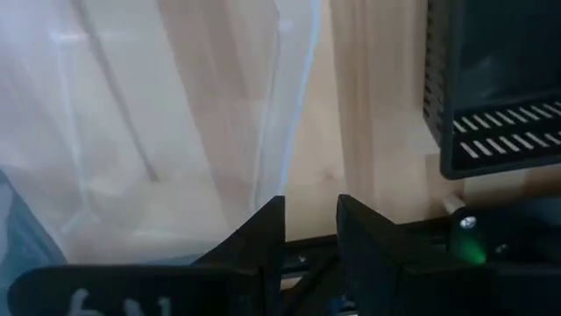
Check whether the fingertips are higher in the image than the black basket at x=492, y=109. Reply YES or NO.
NO
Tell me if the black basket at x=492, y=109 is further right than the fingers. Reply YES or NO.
YES
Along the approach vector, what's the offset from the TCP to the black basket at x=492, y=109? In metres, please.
0.085
